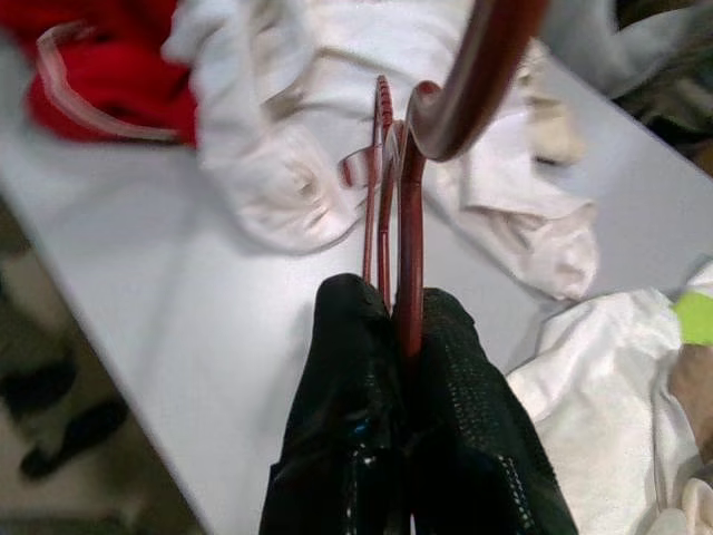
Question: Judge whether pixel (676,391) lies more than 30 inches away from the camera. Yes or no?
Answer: No

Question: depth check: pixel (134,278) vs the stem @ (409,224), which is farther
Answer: Of pixel (134,278) and the stem @ (409,224), the camera is farther from pixel (134,278).

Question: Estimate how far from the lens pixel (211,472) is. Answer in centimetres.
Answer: From the lens, pixel (211,472) is about 22.0 centimetres away.

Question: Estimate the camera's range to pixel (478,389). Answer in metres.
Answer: The distance from the camera to pixel (478,389) is 0.062 metres.

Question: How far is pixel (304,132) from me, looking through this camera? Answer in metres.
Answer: The camera is separated from pixel (304,132) by 0.333 metres.

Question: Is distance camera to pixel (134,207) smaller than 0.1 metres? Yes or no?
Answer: No

